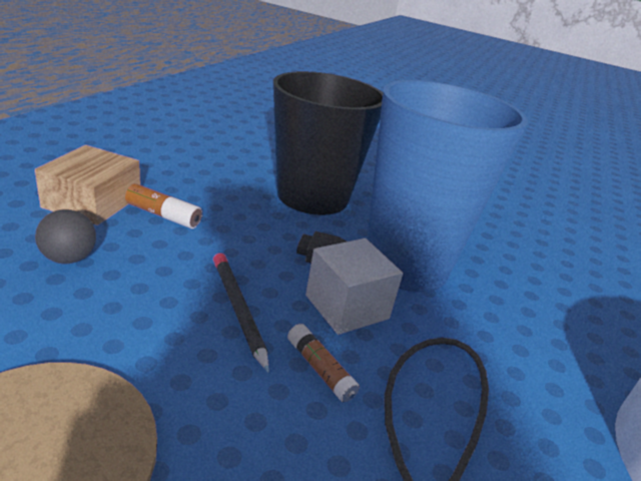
Input: How far off is the coaster @ (73, 426) from whoever took this picture? Report lengths in inches. No need to be exact. Leave out the unit.
Output: 8
Input: Looking at this photo, what's the depth of the point at (440, 66)? Report lengths in inches. No need to be exact. Leave out the unit.
Output: 33
Input: How distant is the block @ (87, 182) from the pen @ (241, 311)? Report lengths in inches. No need to be exact. Leave out the unit.
Output: 5
Input: Range to the ball @ (65, 236)? Report lengths in inches. No need to be exact. Leave out the unit.
Output: 10
Input: the camera and the cube @ (353, 285) more than 20 inches apart? True or false?
Output: False
Input: What's the 3D distance the point at (37, 254) to the coaster @ (73, 426)? Report lengths in inches. No need to be exact. Leave out the unit.
Output: 5
